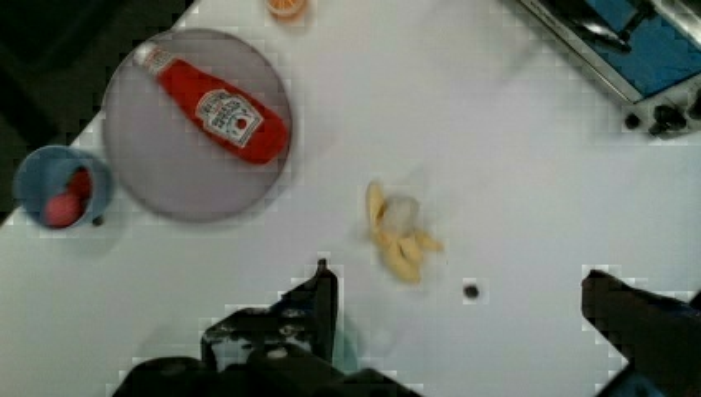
- Give me the range from the camera to pixel 225,373. (Unit: centimetres) A rough figure will do.
= 10
- what is distance between pixel 574,273 and pixel 308,295
(Unit: centimetres) A rough figure will do.
= 53
- So how far away from us is pixel 675,331 in this picture, in centimetres? A rough figure will do.
= 13
- Need the farther of pixel 184,369 and pixel 637,349 from the camera.
= pixel 637,349
- distance from camera to pixel 574,273, in centimetres? A rough figure will do.
= 59
